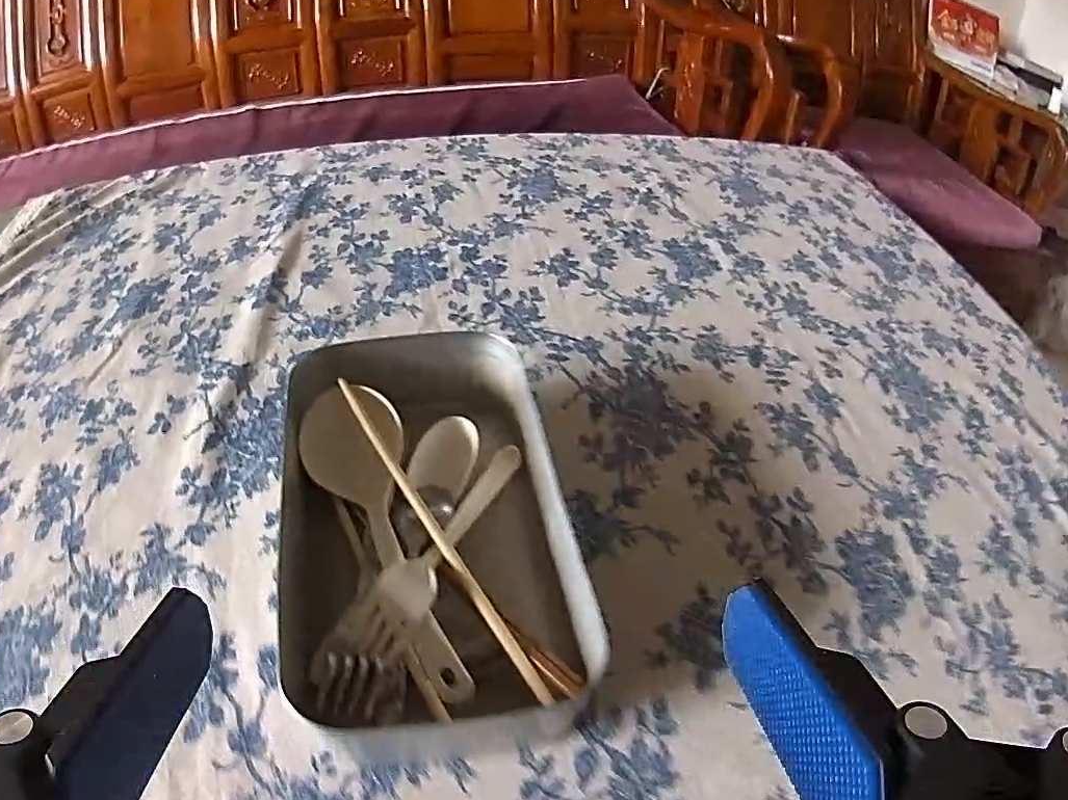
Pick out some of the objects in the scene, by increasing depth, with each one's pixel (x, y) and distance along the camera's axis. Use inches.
1. white fork: [405, 591], 10.2 in
2. metal tray: [524, 551], 12.4 in
3. white plastic spoon: [334, 451], 12.9 in
4. purple seat cushion: [926, 183], 36.0 in

